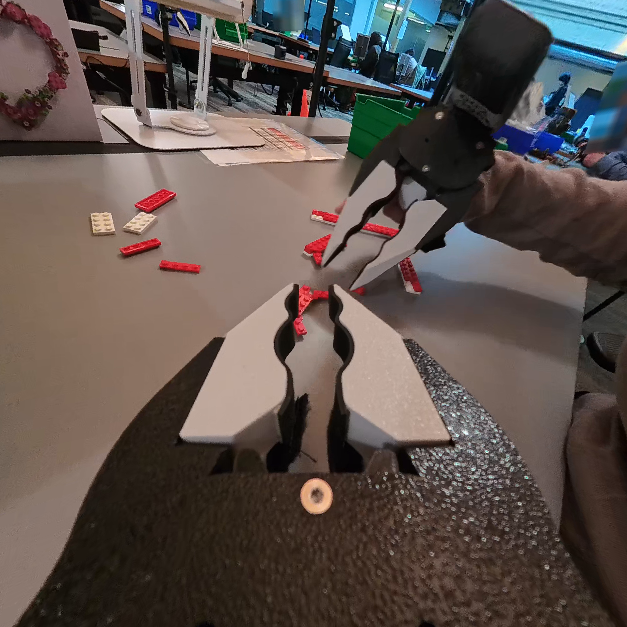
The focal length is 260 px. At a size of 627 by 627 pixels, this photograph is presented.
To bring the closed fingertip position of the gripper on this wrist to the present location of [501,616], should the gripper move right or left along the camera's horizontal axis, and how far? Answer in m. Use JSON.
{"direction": "right", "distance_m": 0.027}

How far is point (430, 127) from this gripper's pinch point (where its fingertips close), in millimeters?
178

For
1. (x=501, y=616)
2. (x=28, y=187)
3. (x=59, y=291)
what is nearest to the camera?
(x=501, y=616)

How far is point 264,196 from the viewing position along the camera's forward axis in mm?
366

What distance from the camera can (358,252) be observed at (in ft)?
1.073

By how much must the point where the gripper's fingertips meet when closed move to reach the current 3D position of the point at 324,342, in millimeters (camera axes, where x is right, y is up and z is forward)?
(9, -39, 67)

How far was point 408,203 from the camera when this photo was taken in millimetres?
251

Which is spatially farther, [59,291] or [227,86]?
[227,86]

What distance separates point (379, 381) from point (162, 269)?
222 millimetres

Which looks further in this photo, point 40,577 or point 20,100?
point 20,100

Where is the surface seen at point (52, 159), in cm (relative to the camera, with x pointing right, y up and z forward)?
(-29.9, 17.6, 30.1)

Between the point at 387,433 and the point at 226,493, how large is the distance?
38mm

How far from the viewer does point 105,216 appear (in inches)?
9.92

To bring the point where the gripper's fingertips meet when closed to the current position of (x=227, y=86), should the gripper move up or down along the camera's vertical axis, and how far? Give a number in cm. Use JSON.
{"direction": "up", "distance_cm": 322.1}

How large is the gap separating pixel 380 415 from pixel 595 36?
8.051 meters

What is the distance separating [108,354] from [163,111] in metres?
0.522

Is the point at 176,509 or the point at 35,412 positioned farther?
the point at 35,412

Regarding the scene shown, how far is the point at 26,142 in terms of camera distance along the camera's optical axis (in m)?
0.310

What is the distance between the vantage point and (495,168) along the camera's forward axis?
248mm

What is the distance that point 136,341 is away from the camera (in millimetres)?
180

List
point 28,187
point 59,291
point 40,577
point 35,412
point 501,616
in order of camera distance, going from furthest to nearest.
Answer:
point 28,187 > point 59,291 > point 35,412 > point 40,577 > point 501,616

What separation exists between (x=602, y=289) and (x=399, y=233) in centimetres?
306.3

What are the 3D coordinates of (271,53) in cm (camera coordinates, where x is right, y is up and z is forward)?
(-28.9, 177.3, 179.5)

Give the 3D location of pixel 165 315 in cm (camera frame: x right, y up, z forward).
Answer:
(-11.2, -0.2, 19.9)

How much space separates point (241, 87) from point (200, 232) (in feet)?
18.982

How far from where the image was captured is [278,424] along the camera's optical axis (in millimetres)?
70

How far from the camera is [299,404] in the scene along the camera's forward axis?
0.584ft
